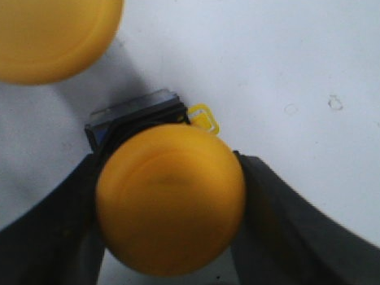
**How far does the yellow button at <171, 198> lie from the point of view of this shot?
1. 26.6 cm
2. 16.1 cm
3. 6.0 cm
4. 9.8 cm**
4

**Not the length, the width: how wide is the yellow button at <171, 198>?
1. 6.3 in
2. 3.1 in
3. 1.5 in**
3

